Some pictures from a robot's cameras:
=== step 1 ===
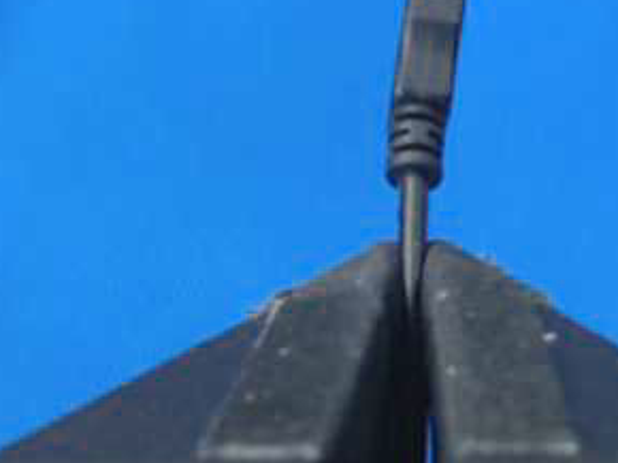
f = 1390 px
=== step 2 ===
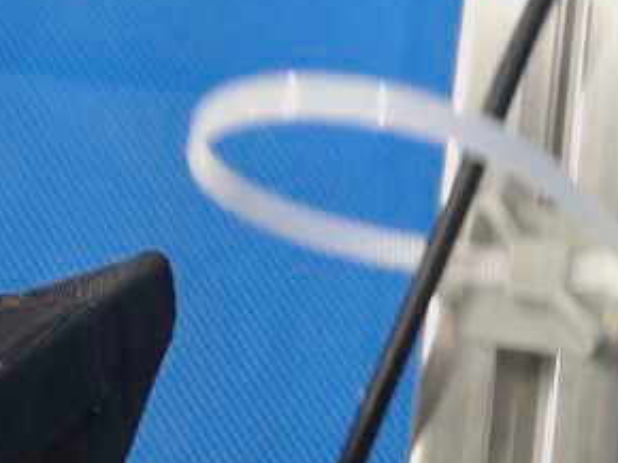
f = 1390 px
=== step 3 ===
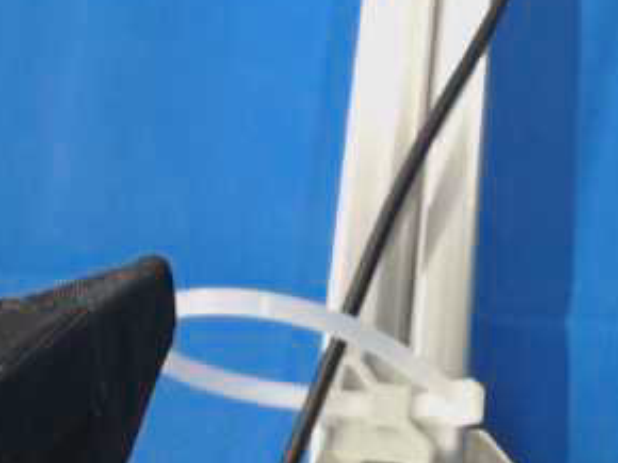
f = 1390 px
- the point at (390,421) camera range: 25.8 centimetres
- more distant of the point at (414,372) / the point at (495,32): the point at (495,32)
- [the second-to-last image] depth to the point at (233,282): 22.4 centimetres
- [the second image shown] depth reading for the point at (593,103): 20.0 centimetres
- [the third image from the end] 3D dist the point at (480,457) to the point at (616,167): 18.4 centimetres
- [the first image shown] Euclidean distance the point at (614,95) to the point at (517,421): 18.5 centimetres
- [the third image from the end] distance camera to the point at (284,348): 10.8 centimetres
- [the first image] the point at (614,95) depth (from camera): 26.2 centimetres
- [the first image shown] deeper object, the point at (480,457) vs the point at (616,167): the point at (616,167)
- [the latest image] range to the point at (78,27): 34.7 centimetres
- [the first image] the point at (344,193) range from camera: 25.2 centimetres
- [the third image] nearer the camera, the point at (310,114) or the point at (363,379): the point at (363,379)
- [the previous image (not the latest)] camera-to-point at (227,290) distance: 22.3 centimetres
